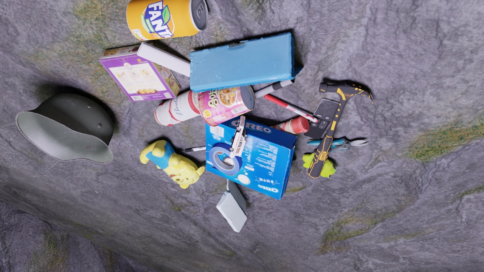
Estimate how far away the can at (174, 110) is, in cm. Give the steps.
Endpoints: (154, 117), (198, 101)
Physical size ~ 11.8 cm
Size in pixels = sqrt((198 - 154)**2 + (117 - 101)**2) = 47 px
Focal length ~ 350 px
Depth = focal length * physical size / size in pixels = 350 * 11.8 / 47 = 87.9 cm
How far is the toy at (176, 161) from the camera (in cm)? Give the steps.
Endpoints: (146, 147), (198, 180)
Physical size ~ 20.3 cm
Size in pixels = sqrt((198 - 146)**2 + (180 - 147)**2) = 62 px
Depth = focal length * physical size / size in pixels = 350 * 20.3 / 62 = 114.6 cm
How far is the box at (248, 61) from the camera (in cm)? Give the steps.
Endpoints: (190, 71), (293, 55)
Physical size ~ 22.2 cm
Size in pixels = sqrt((293 - 190)**2 + (71 - 55)**2) = 104 px
Depth = focal length * physical size / size in pixels = 350 * 22.2 / 104 = 74.7 cm
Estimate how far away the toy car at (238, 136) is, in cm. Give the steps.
Endpoints: (244, 116), (231, 158)
Physical size ~ 10.7 cm
Size in pixels = sqrt((244 - 231)**2 + (158 - 116)**2) = 44 px
Depth = focal length * physical size / size in pixels = 350 * 10.7 / 44 = 85.1 cm
